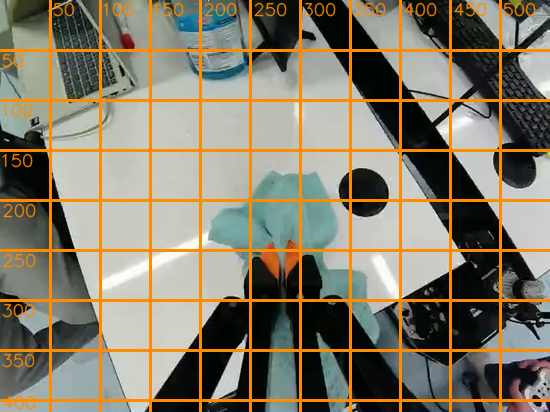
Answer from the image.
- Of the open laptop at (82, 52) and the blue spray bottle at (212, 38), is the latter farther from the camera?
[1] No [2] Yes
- 1
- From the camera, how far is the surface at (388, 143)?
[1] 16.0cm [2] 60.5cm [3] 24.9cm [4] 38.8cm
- 4
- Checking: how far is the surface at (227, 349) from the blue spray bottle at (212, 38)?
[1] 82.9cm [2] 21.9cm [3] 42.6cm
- 3
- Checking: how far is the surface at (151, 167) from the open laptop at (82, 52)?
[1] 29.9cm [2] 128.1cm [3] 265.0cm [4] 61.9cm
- 1
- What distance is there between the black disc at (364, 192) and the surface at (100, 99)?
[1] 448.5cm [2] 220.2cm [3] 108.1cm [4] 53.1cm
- 4
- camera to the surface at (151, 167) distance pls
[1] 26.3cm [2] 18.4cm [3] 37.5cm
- 3
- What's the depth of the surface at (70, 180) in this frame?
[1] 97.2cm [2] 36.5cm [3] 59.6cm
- 2
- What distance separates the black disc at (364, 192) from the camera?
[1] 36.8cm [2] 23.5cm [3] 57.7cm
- 1
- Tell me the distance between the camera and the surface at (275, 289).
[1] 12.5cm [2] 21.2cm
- 1
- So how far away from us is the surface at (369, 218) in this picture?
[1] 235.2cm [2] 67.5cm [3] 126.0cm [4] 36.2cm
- 4
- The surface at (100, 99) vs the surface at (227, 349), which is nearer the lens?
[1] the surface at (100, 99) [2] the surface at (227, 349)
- 2
